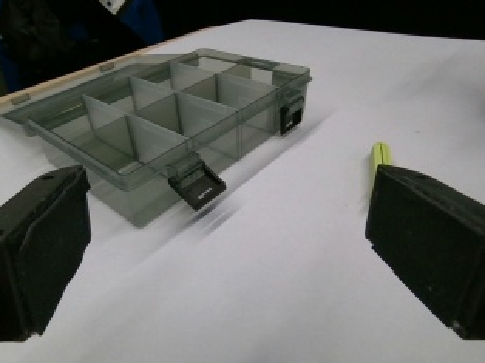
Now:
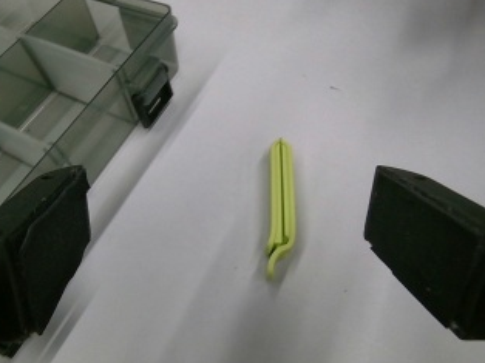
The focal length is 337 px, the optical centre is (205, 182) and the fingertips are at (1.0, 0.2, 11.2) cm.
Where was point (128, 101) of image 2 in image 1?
[277, 111]
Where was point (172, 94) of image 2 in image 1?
[300, 122]
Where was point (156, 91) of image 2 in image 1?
[295, 110]
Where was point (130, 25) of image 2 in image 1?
[276, 82]
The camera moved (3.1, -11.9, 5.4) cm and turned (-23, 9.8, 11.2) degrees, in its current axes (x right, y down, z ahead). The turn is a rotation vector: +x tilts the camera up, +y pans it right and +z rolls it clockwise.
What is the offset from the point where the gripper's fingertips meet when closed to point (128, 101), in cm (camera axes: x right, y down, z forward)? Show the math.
In image 1: (277, 111)
Lens distortion: small
With the camera's turn undone = (277, 111) rotated by (23, -9.8, -11.2) degrees = (193, -59)
Parallax in y = -59 - 101 = -160 px
Pixels from centre = -59 - 182 = -241 px
Depth = (focal length × move down - pixels from centre × move ahead) / parallax = (337 × (-11.9) - (-241) × 5.4) / (-160) = (-4010.3 - (-1301.4)) / (-160) = -2708.9 / (-160) = 16.9 cm
Right of the camera = (x - centre x) × depth / focal length = (128 - 205) × 16.9 / 337 = -3.9 cm
Down from the camera = (y - centre y) × depth / focal length = (101 - 182) × 16.9 / 337 = -4.1 cm
From the fingertips = (right, down, depth) - fingertips = (-3.9, -4.1, 16.9) - (1.0, 0.2, 11.2) = (-4.9, -4.3, 5.7) cm
Between the fingers? no
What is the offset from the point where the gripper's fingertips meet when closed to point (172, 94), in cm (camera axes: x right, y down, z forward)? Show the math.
In image 1: (300, 122)
Lens distortion: small
With the camera's turn undone = (300, 122) rotated by (23, -9.8, -11.2) degrees = (221, -48)
Parallax in y = -48 - 94 = -142 px
Pixels from centre = -48 - 182 = -230 px
Depth = (focal length × move down - pixels from centre × move ahead) / parallax = (337 × (-11.9) - (-230) × 5.4) / (-142) = (-4010.3 - (-1242)) / (-142) = -2768.3 / (-142) = 19.5 cm
Right of the camera = (x - centre x) × depth / focal length = (172 - 205) × 19.5 / 337 = -1.9 cm
Down from the camera = (y - centre y) × depth / focal length = (94 - 182) × 19.5 / 337 = -5.1 cm
From the fingertips = (right, down, depth) - fingertips = (-1.9, -5.1, 19.5) - (1.0, 0.2, 11.2) = (-2.9, -5.3, 8.3) cm
Between the fingers? no
